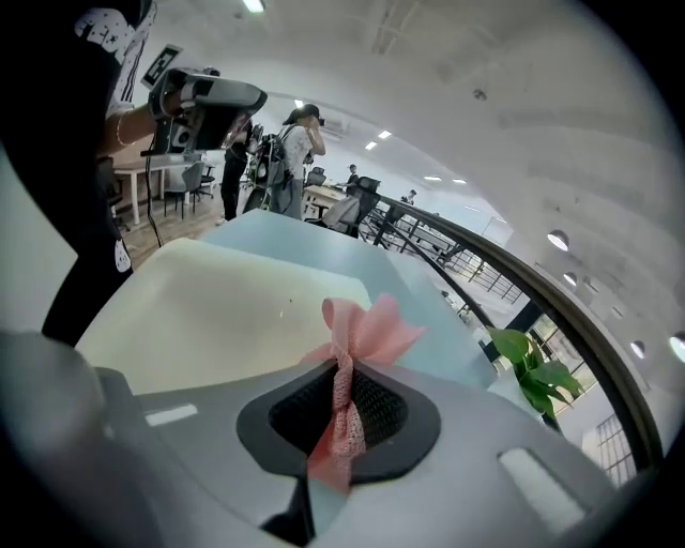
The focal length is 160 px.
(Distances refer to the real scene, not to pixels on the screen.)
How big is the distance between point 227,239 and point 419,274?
0.72 m

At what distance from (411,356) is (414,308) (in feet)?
0.58

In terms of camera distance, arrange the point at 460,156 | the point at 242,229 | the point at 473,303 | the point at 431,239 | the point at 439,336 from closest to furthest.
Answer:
the point at 439,336
the point at 242,229
the point at 473,303
the point at 460,156
the point at 431,239

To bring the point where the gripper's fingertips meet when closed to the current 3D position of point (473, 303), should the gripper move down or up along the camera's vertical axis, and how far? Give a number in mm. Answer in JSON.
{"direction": "down", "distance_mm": 50}

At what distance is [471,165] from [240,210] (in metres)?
4.86

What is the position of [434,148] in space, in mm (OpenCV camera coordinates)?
(1797, -2528, 2407)

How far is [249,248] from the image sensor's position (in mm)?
365

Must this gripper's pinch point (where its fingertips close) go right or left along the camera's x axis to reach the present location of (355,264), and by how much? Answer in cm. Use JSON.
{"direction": "right", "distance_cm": 5.1}

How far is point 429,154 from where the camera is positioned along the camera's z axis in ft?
8.32

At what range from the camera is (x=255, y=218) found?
0.53 metres

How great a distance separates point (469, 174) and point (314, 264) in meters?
4.29

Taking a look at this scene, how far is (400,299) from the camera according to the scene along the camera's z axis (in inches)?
17.05

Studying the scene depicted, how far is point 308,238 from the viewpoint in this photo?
549 mm

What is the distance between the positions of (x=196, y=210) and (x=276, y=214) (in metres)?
2.70

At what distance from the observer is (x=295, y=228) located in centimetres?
58.6

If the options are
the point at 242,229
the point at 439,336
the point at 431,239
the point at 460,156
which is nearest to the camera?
the point at 439,336

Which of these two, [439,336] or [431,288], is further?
[431,288]

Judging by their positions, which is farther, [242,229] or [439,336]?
[242,229]

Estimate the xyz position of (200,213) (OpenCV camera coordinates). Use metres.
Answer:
(-2.267, -1.030, 2.010)

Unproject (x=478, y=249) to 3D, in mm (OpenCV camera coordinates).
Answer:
(551, -111, 533)

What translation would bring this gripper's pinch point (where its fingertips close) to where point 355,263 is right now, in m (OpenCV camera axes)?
(0.052, -0.097, 0.413)

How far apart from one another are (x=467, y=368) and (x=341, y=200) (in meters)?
1.82

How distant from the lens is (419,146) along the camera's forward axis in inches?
95.95

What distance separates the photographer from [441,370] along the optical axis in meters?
0.25

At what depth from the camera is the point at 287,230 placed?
21.18 inches

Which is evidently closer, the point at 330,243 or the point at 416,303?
the point at 416,303

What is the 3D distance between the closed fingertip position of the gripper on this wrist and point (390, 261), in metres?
0.61
